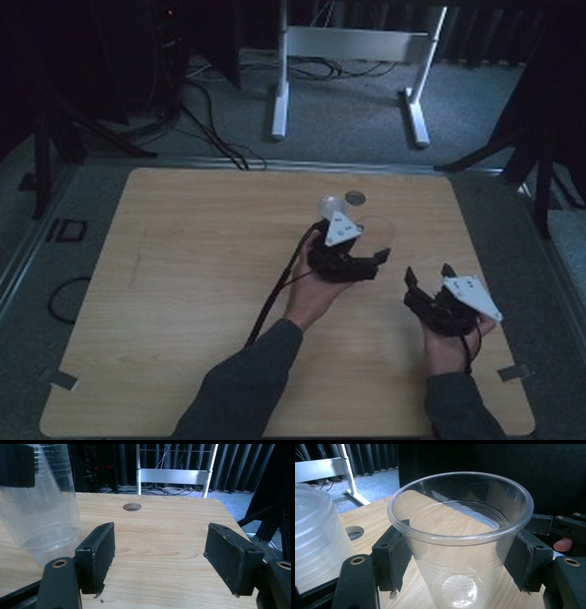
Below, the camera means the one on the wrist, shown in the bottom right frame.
How much farther away does pixel 329,468 sit than pixel 427,574? No need to be exact.
About 1.23 meters.
Pixel 462,465 vs pixel 395,483, which is nearer the lens?
Pixel 462,465.
So is pixel 577,502 further from the camera than 1.6 meters, would you say?
No.
Estimate the true distance between pixel 366,515 and pixel 395,483. No need to be exact.
About 1.66 meters.
